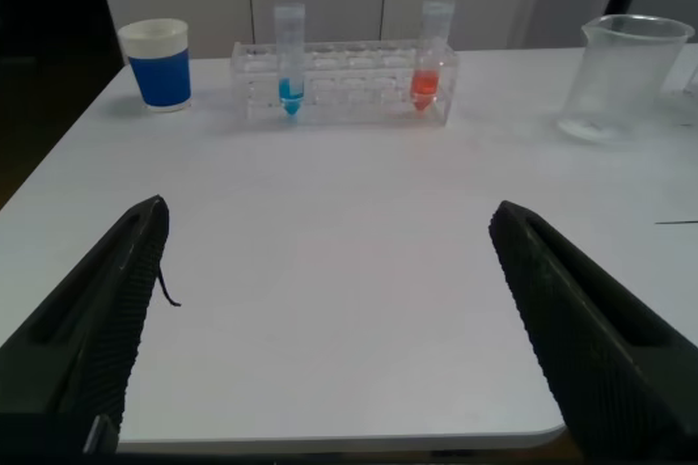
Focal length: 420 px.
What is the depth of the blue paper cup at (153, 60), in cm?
49.9
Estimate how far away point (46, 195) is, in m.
0.39
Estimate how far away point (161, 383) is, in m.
0.24
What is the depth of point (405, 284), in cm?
29.7
